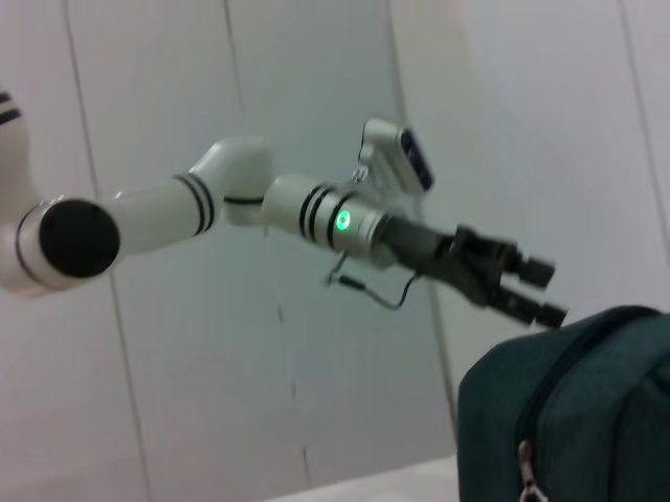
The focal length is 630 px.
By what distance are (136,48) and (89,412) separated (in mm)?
864

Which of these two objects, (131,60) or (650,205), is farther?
(131,60)

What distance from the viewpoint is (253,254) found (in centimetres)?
150.8

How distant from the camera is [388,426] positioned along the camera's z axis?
151.8 cm

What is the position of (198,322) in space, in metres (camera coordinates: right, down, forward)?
(-0.341, 0.162, 1.505)

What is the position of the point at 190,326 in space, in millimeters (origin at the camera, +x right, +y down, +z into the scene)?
(-361, 172, 1505)

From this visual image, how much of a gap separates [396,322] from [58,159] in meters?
0.881

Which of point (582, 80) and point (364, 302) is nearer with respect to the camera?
point (582, 80)

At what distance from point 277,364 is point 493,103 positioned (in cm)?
80.8

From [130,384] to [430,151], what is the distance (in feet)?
2.900

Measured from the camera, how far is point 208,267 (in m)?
1.504

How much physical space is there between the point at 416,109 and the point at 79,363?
98.1 centimetres

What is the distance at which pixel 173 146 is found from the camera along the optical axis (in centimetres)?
150.3

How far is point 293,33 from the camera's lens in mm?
1520

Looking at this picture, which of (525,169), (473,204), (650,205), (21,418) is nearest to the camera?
(650,205)

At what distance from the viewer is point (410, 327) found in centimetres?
151.8

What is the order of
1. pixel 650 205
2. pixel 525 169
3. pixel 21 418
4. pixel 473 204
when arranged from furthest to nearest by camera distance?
pixel 21 418 → pixel 473 204 → pixel 525 169 → pixel 650 205

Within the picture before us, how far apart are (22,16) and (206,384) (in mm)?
966

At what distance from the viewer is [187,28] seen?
1511mm

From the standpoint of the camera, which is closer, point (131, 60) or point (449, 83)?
point (449, 83)

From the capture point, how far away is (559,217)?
918 millimetres

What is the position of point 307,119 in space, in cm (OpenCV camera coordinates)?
(-8.4, -32.3, 151.6)

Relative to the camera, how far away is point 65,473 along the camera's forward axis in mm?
1497
